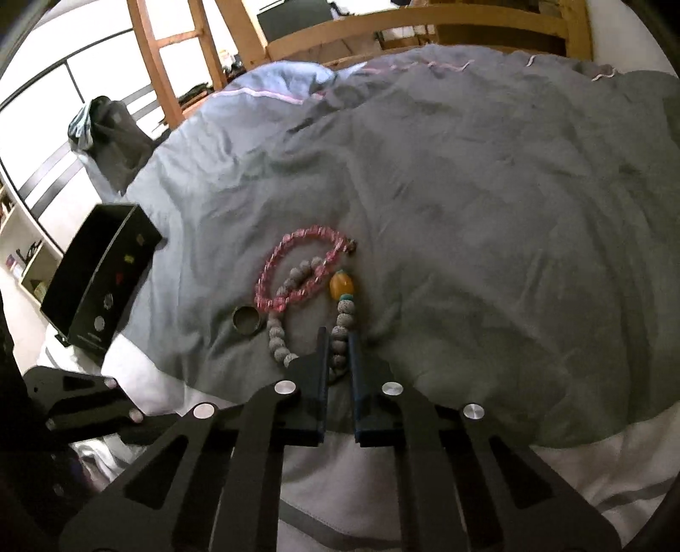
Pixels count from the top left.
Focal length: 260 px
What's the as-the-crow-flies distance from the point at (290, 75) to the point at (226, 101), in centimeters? 15.4 centimeters
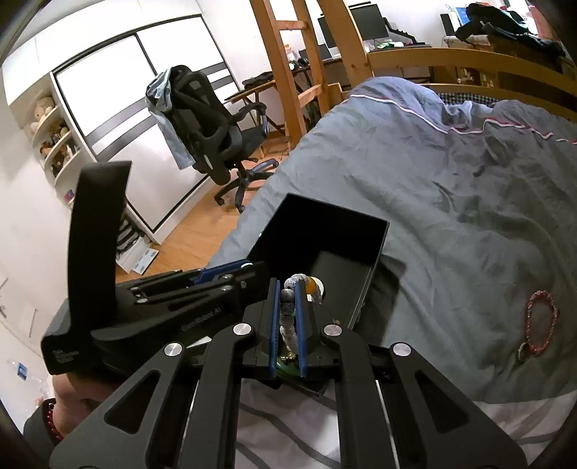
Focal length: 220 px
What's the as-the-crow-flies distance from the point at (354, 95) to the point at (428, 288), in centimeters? 44.7 centimeters
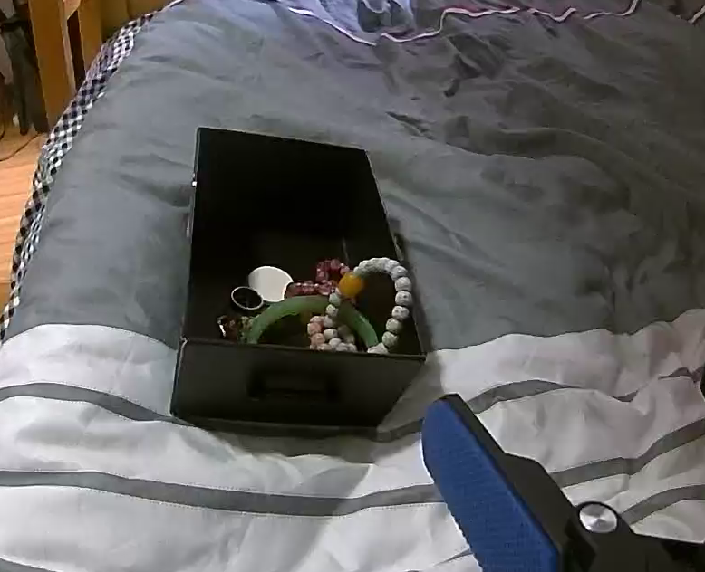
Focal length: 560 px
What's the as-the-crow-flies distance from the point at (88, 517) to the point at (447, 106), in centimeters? 47.2 centimeters
